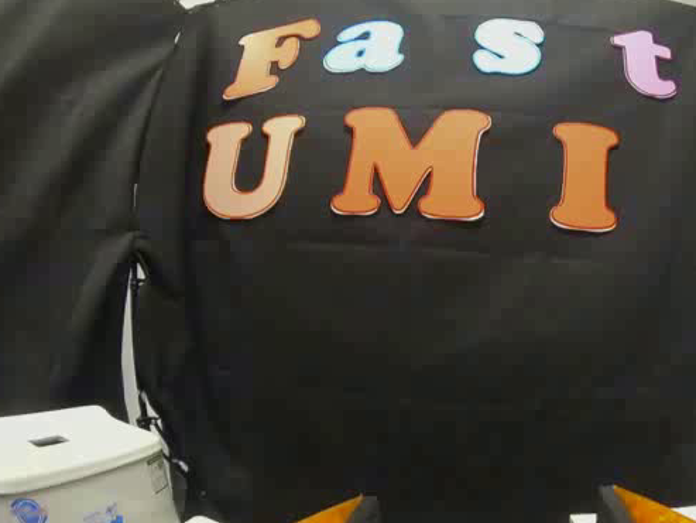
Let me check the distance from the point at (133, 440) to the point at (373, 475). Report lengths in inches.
Around 27.5 inches

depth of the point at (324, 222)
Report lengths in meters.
Around 1.230 meters

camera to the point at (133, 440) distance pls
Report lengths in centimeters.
Around 69.4 centimeters

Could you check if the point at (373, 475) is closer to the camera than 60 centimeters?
No

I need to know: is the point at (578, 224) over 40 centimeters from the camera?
Yes

